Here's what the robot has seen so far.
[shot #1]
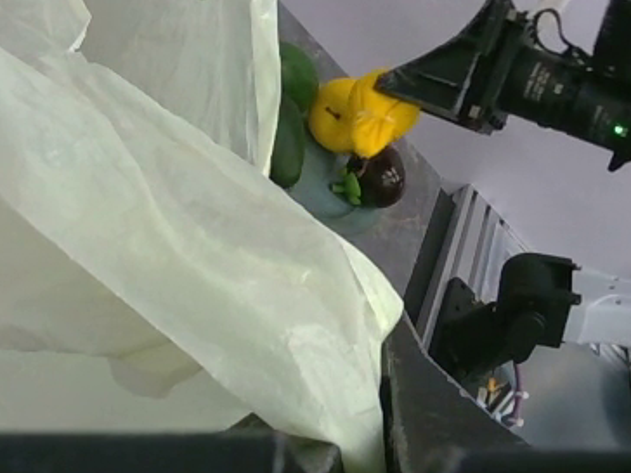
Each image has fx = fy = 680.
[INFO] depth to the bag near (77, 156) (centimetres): 9.6
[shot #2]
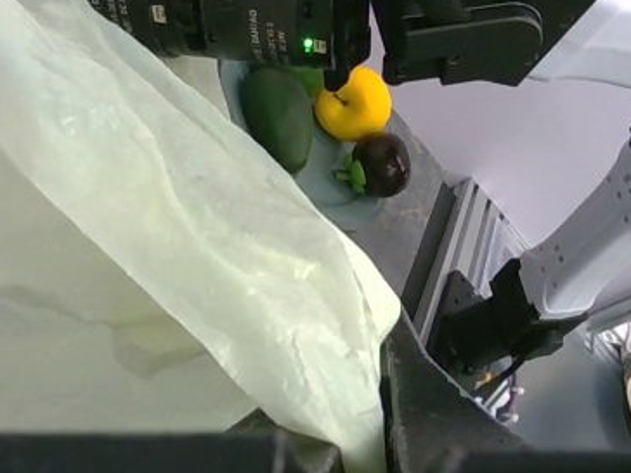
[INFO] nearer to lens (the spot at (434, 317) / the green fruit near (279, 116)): green fruit near (279, 116)
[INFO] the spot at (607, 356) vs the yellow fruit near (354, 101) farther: spot at (607, 356)
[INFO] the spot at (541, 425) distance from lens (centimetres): 77.2
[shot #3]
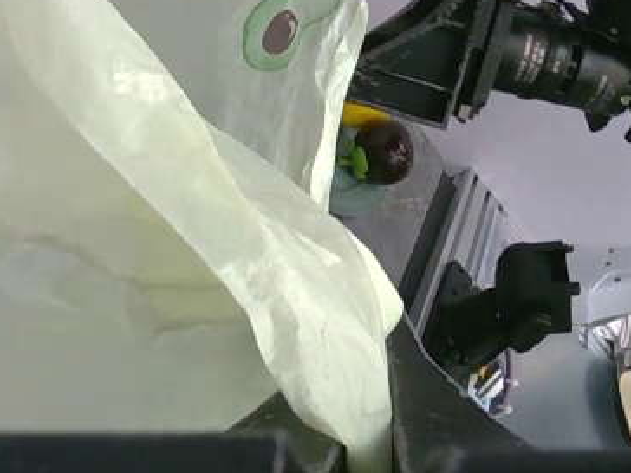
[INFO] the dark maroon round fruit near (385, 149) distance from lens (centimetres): 66.8
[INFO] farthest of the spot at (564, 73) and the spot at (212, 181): spot at (564, 73)
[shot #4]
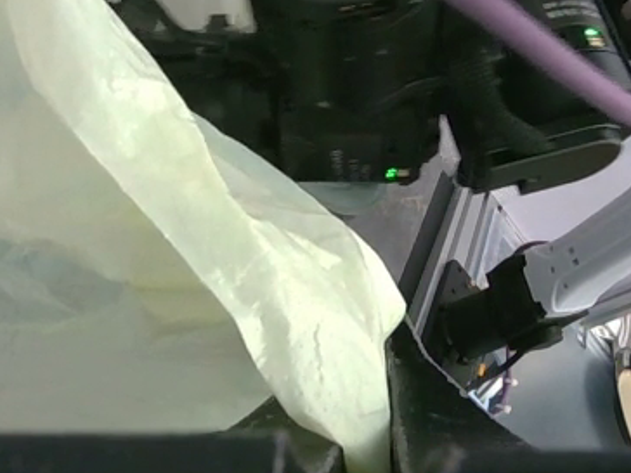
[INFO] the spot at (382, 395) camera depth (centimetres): 9.3
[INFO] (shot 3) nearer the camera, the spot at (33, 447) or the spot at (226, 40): spot at (33, 447)
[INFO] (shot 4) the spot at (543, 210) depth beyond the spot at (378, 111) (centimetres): 72.8
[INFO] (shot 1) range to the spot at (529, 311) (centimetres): 61.1
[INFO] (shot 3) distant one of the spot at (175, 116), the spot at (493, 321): spot at (493, 321)
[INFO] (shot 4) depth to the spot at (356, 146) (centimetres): 23.4
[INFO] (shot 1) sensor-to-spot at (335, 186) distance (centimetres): 69.9
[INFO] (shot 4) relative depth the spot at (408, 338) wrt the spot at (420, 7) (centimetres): -5.5
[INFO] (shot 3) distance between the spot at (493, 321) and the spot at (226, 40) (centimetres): 54.8
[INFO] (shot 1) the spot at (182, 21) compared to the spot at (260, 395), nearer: spot at (260, 395)
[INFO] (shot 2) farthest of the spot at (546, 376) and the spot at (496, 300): spot at (546, 376)
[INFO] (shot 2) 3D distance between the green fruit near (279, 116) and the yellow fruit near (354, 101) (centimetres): 11.3
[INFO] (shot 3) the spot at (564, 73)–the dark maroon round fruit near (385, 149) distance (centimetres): 26.3
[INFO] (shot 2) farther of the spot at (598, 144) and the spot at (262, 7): spot at (598, 144)
